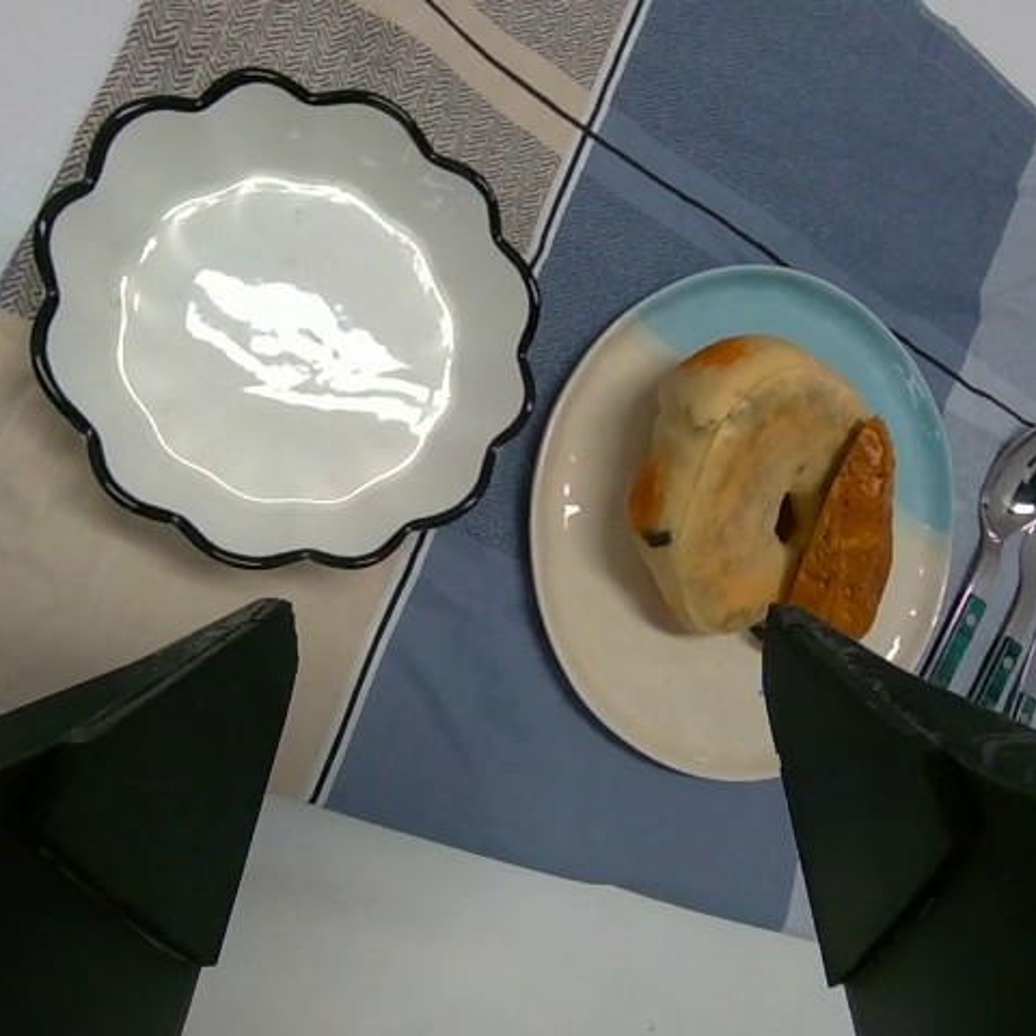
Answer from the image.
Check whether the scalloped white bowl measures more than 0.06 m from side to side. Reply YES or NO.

YES

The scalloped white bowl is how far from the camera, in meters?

0.270

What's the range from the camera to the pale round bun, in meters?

0.280

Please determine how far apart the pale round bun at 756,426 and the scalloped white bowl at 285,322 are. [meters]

0.156

